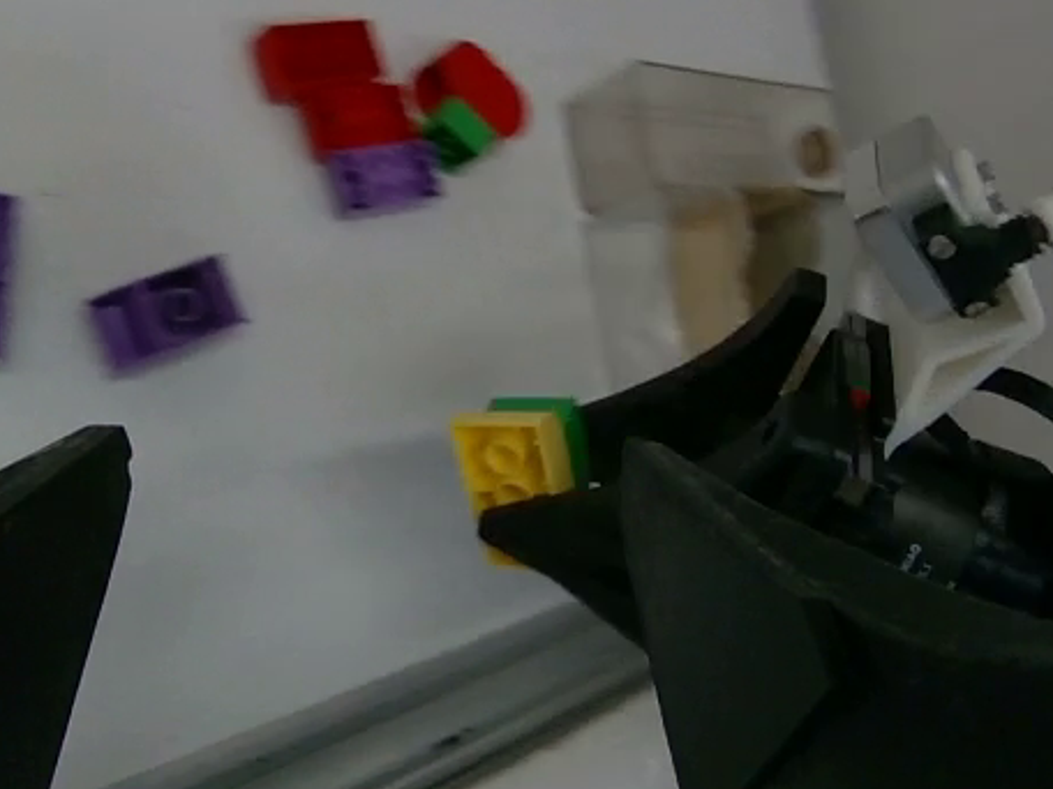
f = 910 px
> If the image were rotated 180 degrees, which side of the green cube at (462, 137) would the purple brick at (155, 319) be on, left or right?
Right
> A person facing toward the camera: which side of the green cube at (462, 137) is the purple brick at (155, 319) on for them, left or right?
Right
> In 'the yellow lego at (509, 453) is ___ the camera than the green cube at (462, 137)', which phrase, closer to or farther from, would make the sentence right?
Closer to
